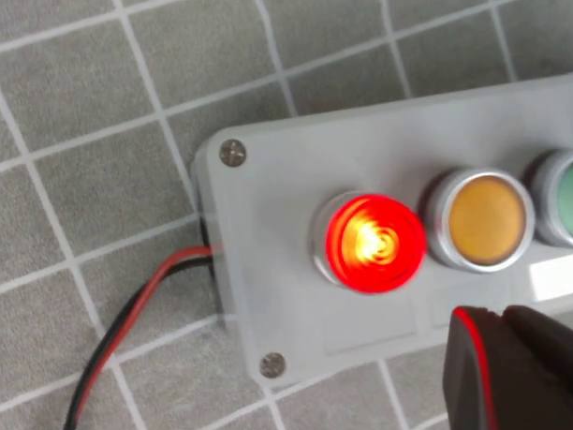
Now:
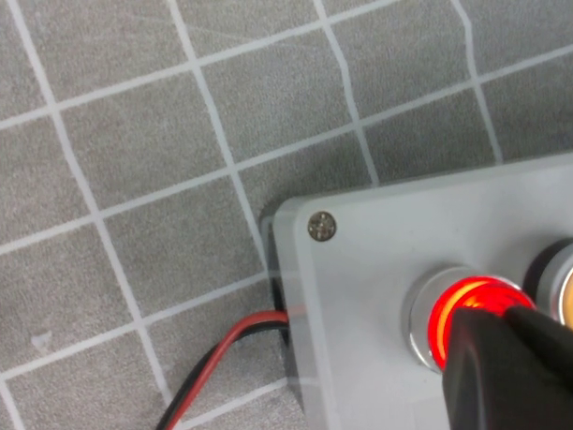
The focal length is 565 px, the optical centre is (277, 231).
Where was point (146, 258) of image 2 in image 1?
[77, 199]
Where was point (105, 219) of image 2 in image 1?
[35, 161]
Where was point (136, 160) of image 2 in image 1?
[65, 104]
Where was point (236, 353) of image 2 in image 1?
[168, 291]
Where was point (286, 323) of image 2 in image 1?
[210, 257]
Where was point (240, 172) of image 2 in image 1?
[168, 118]
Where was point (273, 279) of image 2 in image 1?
[201, 219]
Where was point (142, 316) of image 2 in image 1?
[74, 255]
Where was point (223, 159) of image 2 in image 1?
[151, 105]
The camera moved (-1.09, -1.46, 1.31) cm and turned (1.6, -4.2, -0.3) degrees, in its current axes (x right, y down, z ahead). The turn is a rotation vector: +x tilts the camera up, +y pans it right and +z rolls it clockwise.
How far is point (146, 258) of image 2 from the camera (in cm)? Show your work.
Same point in image 1: (77, 199)
Lens distortion: small
Corrected for the turn = (77, 199) rotated by (-1.6, 4.2, 0.3) degrees = (123, 214)
Shift in y = 214 − 258 = -44 px
Pixels from centre = 214 − 231 = -17 px
Depth = (focal length × move down − pixels from centre × move ahead) / shift = (565 × (-1.46) − (-17) × 1.31) / (-44) = (-824.9 − (-22.27)) / (-44) = -802.63 / (-44) = 18.2 cm
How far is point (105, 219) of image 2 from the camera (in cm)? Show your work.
Same point in image 1: (35, 161)
Lens distortion: small
Corrected for the turn = (35, 161) rotated by (-1.6, 4.2, 0.3) degrees = (84, 178)
Shift in y = 178 − 219 = -41 px
Pixels from centre = 178 − 231 = -53 px
Depth = (focal length × move down − pixels from centre × move ahead) / shift = (565 × (-1.46) − (-53) × 1.31) / (-41) = (-824.9 − (-69.43)) / (-41) = -755.47 / (-41) = 18.4 cm
